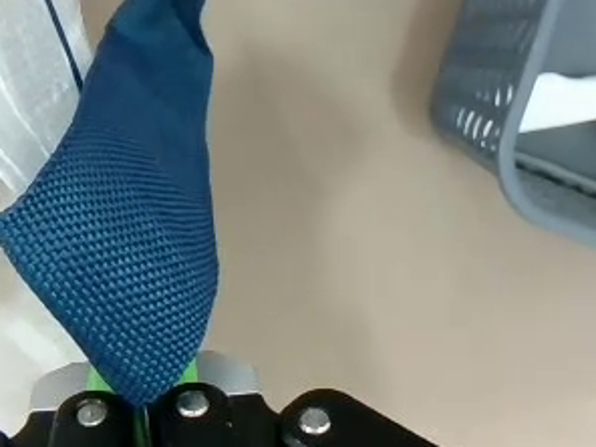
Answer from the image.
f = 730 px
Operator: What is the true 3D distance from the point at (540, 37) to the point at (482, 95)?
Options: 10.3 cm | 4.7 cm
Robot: 4.7 cm
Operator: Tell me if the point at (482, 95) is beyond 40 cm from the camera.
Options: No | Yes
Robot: No
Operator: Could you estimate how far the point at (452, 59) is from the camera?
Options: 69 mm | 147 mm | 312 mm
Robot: 312 mm
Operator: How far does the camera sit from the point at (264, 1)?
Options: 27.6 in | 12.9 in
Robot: 12.9 in
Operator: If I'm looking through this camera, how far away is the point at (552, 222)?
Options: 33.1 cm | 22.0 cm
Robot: 22.0 cm
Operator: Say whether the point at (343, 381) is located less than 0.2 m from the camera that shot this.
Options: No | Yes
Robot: No
